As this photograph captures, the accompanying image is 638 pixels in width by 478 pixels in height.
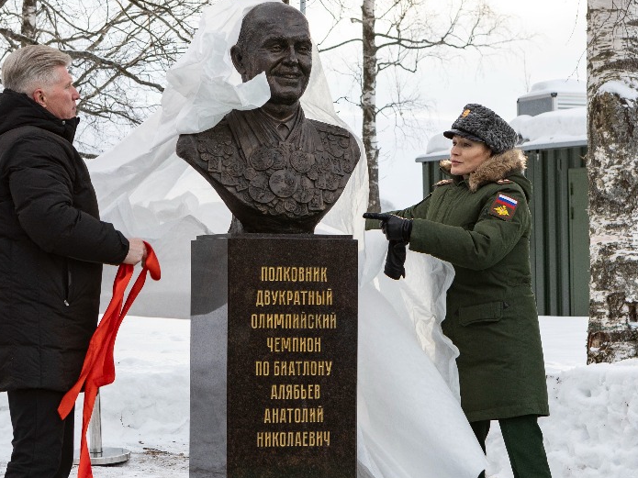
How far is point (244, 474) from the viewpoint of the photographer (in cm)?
422

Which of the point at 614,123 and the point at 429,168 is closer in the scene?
the point at 614,123

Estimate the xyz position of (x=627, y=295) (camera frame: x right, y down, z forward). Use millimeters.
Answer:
(1944, 359, 8321)

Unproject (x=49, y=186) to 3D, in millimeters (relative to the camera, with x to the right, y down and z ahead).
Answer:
(-859, -167, 4078)

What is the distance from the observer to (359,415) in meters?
4.80

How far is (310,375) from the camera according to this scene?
433cm

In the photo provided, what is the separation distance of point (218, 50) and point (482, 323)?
1.37 m

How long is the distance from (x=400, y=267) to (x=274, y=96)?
0.76 meters

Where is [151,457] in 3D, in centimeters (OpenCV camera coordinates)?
(-108, 140, 826)

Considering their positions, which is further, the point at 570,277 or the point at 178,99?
the point at 570,277

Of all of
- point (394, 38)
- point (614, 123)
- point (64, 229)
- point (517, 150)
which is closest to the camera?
point (64, 229)

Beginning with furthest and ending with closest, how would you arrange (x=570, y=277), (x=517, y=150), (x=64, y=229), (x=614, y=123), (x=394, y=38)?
(x=394, y=38), (x=570, y=277), (x=614, y=123), (x=517, y=150), (x=64, y=229)

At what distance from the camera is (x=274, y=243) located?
428 centimetres

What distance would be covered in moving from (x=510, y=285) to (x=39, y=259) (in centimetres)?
171

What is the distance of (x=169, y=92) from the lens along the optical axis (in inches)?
184

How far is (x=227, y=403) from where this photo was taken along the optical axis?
4204mm

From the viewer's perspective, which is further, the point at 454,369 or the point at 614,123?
the point at 614,123

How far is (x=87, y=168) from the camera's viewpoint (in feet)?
15.5

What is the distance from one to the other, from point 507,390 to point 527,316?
293 mm

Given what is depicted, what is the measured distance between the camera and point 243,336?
422 cm

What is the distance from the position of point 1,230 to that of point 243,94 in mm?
917

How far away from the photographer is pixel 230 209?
4442mm

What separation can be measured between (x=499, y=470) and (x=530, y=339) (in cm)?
288
